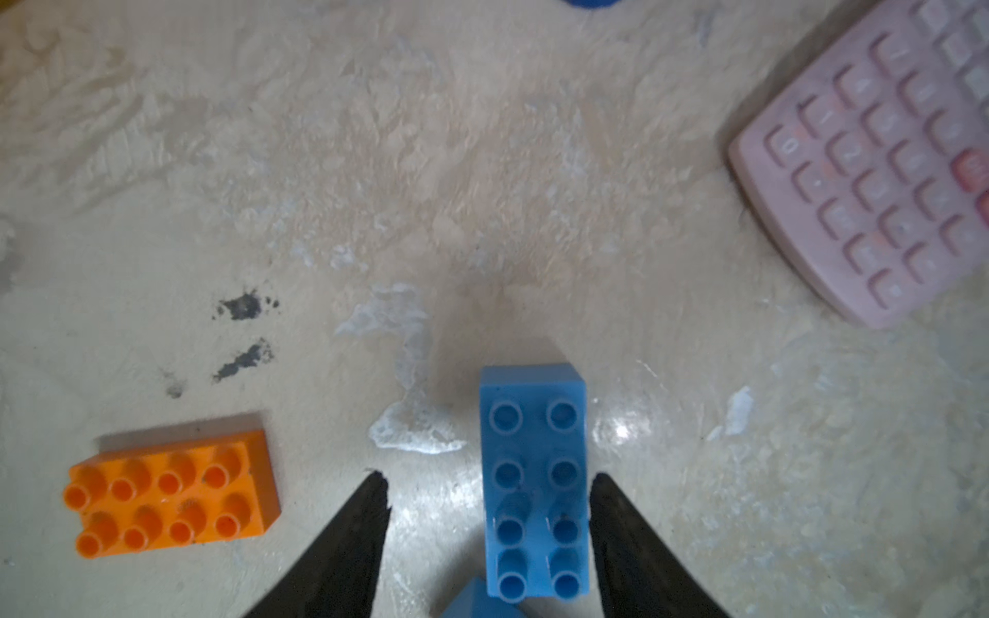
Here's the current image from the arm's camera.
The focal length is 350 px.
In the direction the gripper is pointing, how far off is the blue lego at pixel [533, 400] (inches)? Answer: approx. 0.6 in
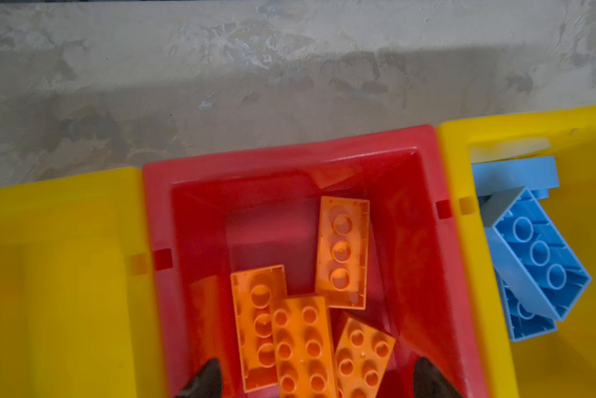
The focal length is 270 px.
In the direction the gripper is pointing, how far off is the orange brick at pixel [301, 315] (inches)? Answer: approx. 1.8 in
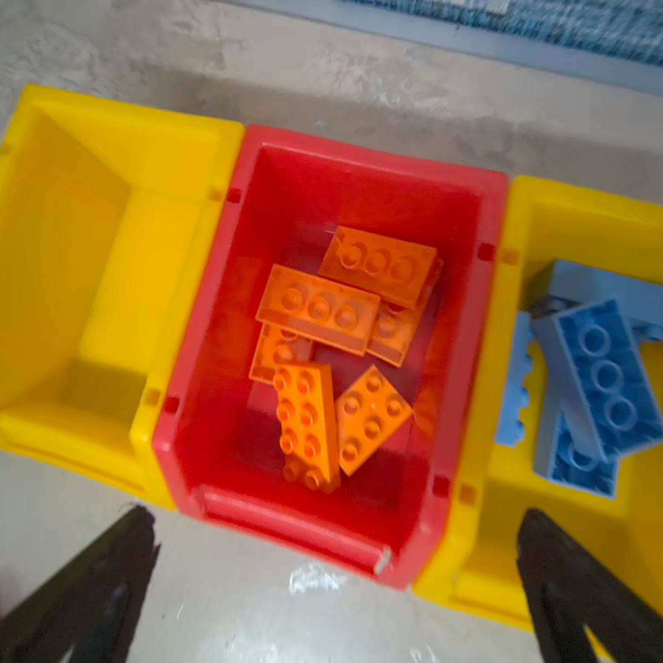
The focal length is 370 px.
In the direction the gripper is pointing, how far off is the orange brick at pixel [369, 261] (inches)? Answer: approx. 5.7 in
